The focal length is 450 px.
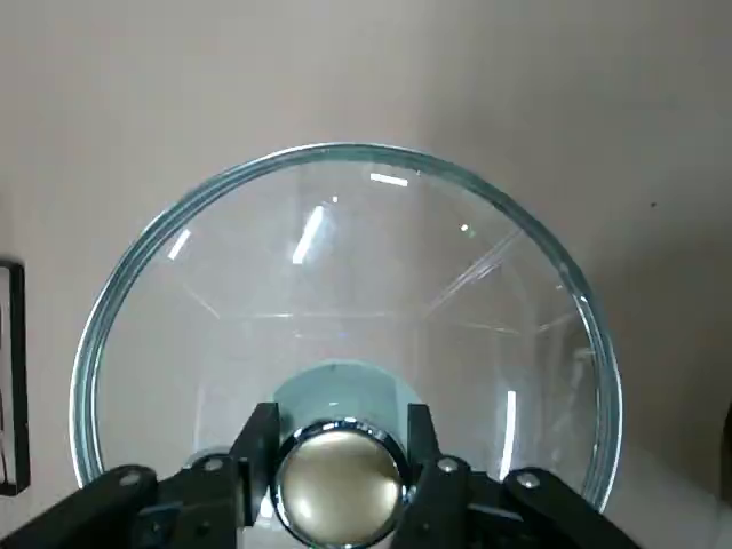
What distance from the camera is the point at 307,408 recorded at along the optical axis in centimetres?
14.2

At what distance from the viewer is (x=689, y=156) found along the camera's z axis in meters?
0.336

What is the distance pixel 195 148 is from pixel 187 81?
0.052 meters

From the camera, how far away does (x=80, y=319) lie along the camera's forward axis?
1.316 ft

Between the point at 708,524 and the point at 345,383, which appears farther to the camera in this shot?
the point at 708,524

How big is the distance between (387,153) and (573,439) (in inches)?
10.87

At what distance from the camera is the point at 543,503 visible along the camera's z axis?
0.304 feet

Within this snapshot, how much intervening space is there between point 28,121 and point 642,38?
496 mm

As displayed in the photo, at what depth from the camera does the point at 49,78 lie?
366 millimetres

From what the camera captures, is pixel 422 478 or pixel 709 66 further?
pixel 709 66

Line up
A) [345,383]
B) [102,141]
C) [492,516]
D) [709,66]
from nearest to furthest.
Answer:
[492,516]
[345,383]
[709,66]
[102,141]

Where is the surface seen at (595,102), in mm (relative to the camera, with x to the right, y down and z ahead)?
(173, -136, 335)

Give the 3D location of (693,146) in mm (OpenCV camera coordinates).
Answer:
(248, -102, 335)

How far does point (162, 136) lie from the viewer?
36.6cm

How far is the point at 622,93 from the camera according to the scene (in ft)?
1.092

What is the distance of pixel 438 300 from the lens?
1.178 ft

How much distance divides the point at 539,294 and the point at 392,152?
209 millimetres
